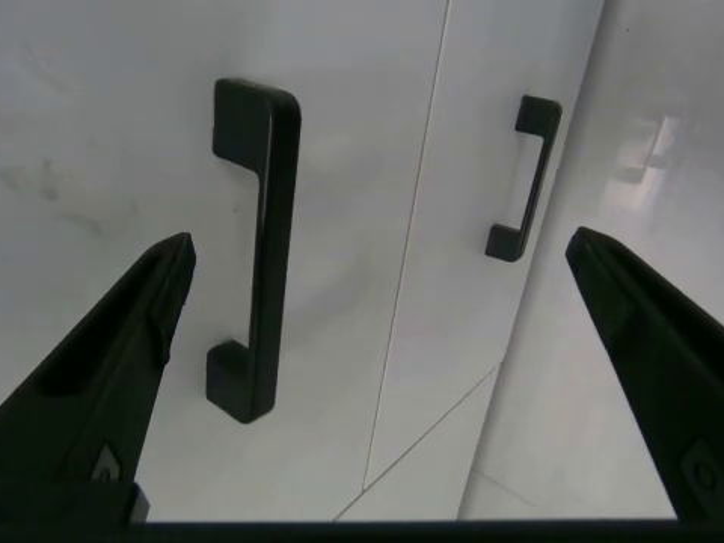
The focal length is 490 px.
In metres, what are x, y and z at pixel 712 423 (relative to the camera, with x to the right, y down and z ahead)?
(0.055, 0.024, 0.078)

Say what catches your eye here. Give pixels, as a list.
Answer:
- black drawer handle [272,249]

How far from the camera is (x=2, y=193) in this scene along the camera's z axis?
0.089 metres

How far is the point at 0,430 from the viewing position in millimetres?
66

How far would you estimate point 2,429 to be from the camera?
0.066 meters

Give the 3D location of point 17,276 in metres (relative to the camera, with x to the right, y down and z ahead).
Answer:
(-0.069, 0.001, 0.096)

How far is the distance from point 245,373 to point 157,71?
83 millimetres

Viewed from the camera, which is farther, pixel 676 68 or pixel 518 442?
pixel 518 442

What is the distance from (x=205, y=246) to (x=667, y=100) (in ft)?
1.401

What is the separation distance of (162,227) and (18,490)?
0.063 meters

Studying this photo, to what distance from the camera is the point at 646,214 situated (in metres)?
0.435

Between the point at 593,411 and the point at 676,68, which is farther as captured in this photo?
the point at 593,411

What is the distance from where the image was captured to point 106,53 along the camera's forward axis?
0.089 metres

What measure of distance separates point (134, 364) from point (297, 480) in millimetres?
165

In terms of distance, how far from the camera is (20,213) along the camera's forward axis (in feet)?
0.303

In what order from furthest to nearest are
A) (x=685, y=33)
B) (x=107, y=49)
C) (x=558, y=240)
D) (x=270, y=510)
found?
1. (x=558, y=240)
2. (x=685, y=33)
3. (x=270, y=510)
4. (x=107, y=49)

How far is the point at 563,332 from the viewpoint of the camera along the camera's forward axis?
0.503 metres

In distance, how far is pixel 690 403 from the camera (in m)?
0.084
